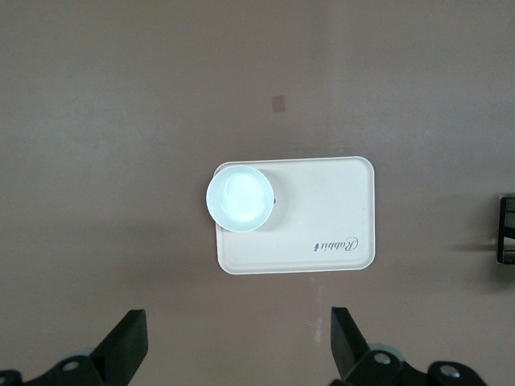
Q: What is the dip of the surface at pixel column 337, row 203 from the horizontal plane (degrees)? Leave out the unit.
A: 1
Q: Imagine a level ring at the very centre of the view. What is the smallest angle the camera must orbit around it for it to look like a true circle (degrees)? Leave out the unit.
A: 4
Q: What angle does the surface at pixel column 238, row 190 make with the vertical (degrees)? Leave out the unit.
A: 86
